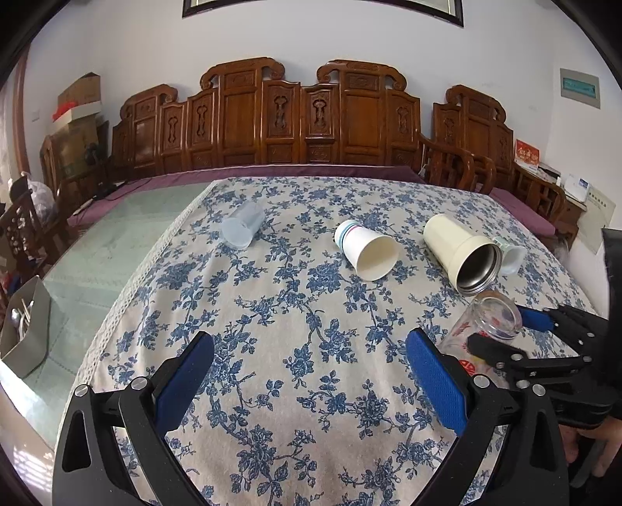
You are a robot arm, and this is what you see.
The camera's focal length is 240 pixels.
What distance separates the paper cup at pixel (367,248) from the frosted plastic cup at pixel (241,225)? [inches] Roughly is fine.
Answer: 8 in.
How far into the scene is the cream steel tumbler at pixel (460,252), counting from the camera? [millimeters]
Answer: 279 mm.
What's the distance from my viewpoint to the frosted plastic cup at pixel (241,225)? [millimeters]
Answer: 375 mm.
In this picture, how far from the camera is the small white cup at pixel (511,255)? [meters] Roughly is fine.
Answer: 0.33 m.
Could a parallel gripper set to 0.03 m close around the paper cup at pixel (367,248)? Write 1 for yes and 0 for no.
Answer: 0
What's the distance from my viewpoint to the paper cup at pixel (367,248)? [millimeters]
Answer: 306 mm.
